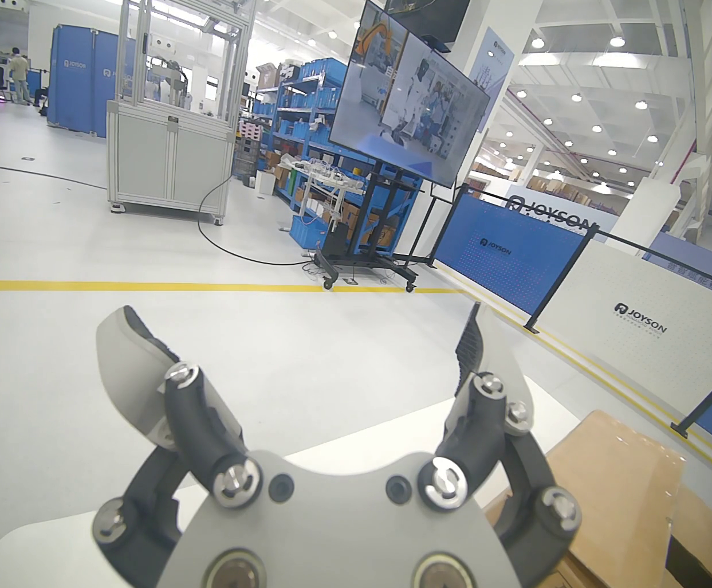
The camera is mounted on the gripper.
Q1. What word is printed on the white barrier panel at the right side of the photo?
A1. The white barrier panel bears the word "JOYSON".

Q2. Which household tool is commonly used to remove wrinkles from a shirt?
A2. A clothes iron

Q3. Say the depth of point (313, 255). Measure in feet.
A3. About 9.3 ft

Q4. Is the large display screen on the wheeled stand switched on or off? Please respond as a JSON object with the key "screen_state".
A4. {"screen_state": "on"}

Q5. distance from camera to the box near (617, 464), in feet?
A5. About 1.0 ft

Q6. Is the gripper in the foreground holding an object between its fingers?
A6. No, there is nothing between the gripper's fingers.

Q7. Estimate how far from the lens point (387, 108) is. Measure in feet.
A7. About 6.2 ft

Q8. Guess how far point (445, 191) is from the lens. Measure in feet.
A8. About 10.4 ft

